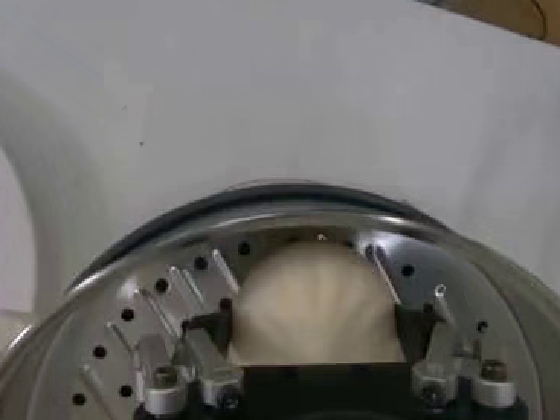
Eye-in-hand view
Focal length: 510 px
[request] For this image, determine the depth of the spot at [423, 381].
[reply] 0.147 metres
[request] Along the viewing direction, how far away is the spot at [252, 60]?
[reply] 0.387 metres
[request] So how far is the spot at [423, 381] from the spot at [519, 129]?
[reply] 0.319 metres
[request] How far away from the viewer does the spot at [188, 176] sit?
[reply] 0.399 metres
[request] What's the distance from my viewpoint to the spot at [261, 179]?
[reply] 0.401 metres
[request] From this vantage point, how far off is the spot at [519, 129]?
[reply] 0.402 metres
